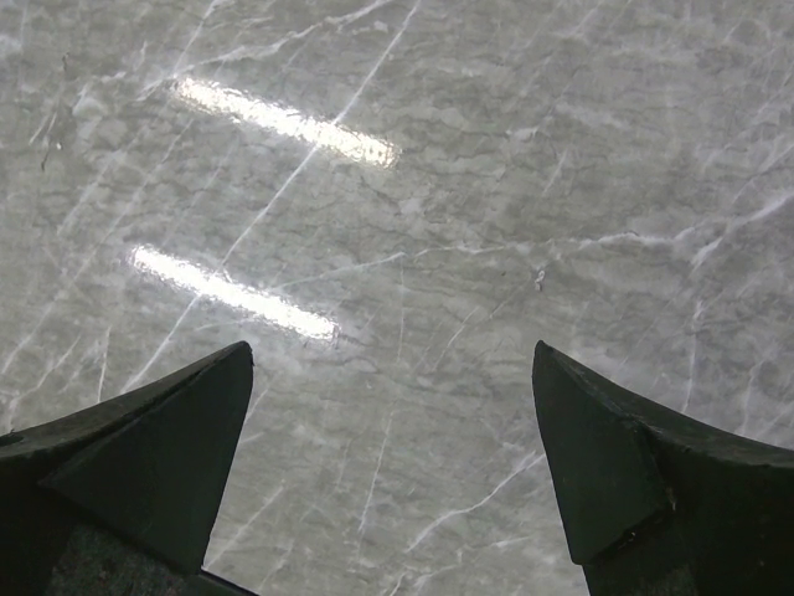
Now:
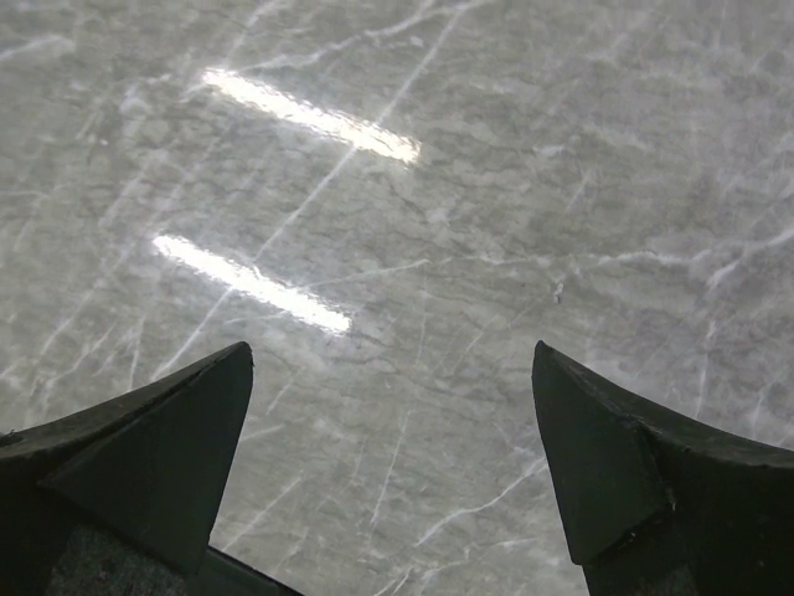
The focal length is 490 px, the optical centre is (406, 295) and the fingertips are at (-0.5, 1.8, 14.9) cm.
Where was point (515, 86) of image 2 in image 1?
[484, 68]
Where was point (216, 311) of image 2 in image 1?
[186, 317]
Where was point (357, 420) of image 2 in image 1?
[339, 424]
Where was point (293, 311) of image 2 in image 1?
[266, 313]
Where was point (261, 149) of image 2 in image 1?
[224, 146]
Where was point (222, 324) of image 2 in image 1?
[193, 331]
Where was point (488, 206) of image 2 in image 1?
[463, 194]
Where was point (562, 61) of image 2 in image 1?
[532, 40]
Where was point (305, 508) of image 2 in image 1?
[289, 519]
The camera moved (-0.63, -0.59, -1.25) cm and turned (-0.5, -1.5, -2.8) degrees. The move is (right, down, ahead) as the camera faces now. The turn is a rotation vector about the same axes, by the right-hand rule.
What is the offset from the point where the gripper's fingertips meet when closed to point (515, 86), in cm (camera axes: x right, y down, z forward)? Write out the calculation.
In image 1: (484, 68)
Lens distortion: small
Corrected for the turn = (484, 68) rotated by (0.5, 1.5, 2.8) degrees = (509, 66)
Shift in y = 66 - 86 = -20 px
Pixels from centre = 66 - 295 = -229 px
Depth = (focal length × move down - pixels from centre × move ahead) / shift = (490 × (-0.59) - (-229) × (-1.25)) / (-20) = (-289.1 - 286.25) / (-20) = -575.35 / (-20) = 28.8 cm
Right of the camera = (x - centre x) × depth / focal length = (515 - 406) × 28.8 / 490 = 6.4 cm
Down from the camera = (y - centre y) × depth / focal length = (86 - 295) × 28.8 / 490 = -12.3 cm
From the fingertips = (right, down, depth) - fingertips = (6.4, -12.3, 28.8) - (-0.5, 1.8, 14.9) = (6.9, -14.1, 13.9) cm
Between the fingers? no
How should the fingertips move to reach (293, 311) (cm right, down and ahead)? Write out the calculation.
In image 1: (266, 313)
Lens distortion: small
Corrected for the turn = (266, 313) rotated by (0.5, 1.5, 2.8) degrees = (279, 302)
Shift in x = 279 - 293 = -14 px
Pixels from centre = 279 - 406 = -127 px
Depth = (focal length × move right - pixels from centre × move ahead) / shift = (490 × (-0.63) - (-127) × (-1.25)) / (-14) = (-308.7 - 158.75) / (-14) = -467.45 / (-14) = 33.4 cm
Right of the camera = (x - centre x) × depth / focal length = (293 - 406) × 33.4 / 490 = -7.7 cm
Down from the camera = (y - centre y) × depth / focal length = (311 - 295) × 33.4 / 490 = 1.1 cm
From the fingertips = (right, down, depth) - fingertips = (-7.7, 1.1, 33.4) - (-0.5, 1.8, 14.9) = (-7.2, -0.7, 18.5) cm
Between the fingers? no
